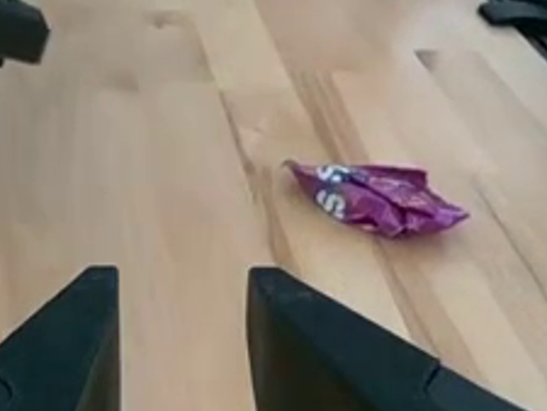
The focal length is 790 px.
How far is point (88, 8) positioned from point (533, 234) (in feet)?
0.996

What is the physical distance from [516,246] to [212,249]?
148mm

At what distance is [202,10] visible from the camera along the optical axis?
54.0 cm

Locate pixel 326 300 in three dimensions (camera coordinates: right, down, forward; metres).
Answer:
(0.006, 0.011, 0.096)

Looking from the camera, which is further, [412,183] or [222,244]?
[412,183]

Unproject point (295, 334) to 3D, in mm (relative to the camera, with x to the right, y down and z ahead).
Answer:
(2, 14, 87)

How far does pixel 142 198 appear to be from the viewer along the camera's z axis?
1.229 ft

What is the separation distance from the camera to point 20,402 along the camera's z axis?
0.210 feet

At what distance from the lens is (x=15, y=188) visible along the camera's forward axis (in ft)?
1.190

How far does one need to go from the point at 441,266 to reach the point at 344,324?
11.79 inches

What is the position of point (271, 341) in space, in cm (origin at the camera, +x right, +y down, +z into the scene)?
(-0.1, 1.6, 9.5)

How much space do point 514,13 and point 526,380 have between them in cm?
34.6

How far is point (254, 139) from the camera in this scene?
0.431m

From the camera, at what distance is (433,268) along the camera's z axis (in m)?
0.378

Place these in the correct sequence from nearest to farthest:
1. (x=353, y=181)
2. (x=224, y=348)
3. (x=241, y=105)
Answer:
(x=224, y=348) < (x=353, y=181) < (x=241, y=105)

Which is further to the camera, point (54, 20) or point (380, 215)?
point (54, 20)

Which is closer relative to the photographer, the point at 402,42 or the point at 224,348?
the point at 224,348

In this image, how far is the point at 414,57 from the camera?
0.537m

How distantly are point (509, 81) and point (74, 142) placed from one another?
0.948 feet

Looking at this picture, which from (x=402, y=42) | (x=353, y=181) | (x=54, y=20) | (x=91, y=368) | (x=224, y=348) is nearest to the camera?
(x=91, y=368)

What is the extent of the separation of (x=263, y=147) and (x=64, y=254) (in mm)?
134

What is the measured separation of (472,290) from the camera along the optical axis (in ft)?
1.223

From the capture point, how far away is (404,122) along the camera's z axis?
0.472 meters
